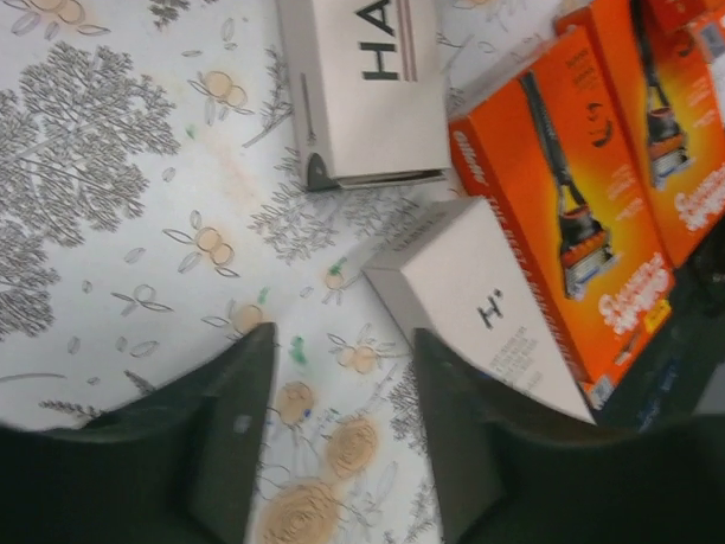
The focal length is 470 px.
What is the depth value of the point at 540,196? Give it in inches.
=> 9.5 in.
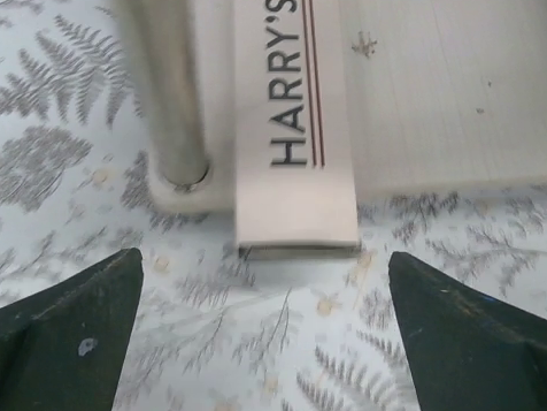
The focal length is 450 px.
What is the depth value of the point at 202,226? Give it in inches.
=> 11.6 in.
